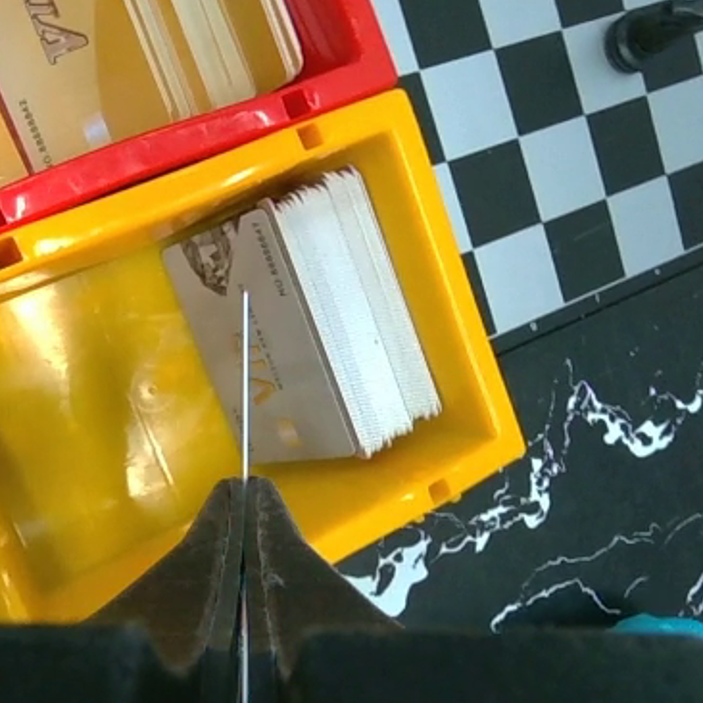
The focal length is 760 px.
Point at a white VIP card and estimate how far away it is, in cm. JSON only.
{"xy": [300, 423], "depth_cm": 25.9}
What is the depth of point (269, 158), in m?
0.20
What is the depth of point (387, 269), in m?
0.24
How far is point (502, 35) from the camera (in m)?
0.29
